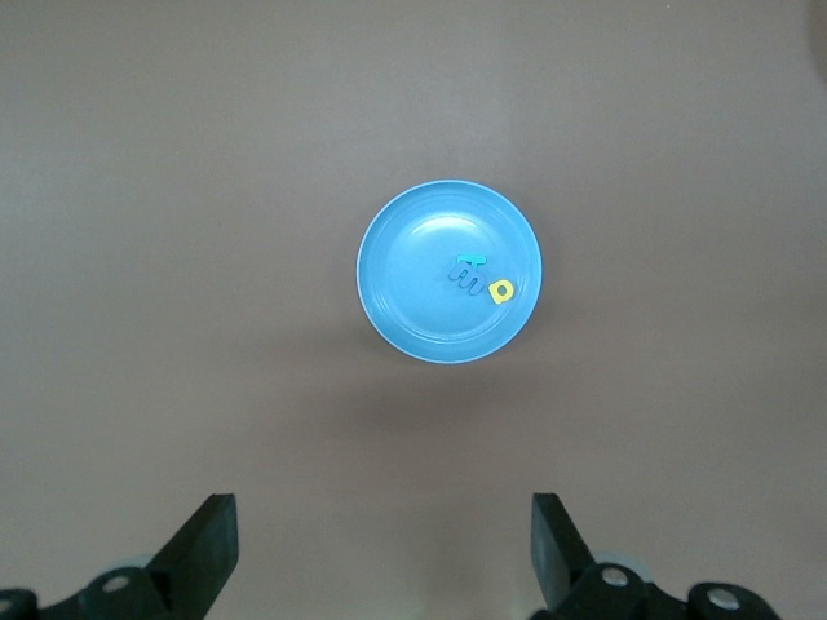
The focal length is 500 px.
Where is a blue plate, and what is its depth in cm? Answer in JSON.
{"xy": [449, 264], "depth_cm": 54.9}
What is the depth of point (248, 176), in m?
0.538
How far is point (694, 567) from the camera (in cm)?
62.3
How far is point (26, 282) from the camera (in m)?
0.562
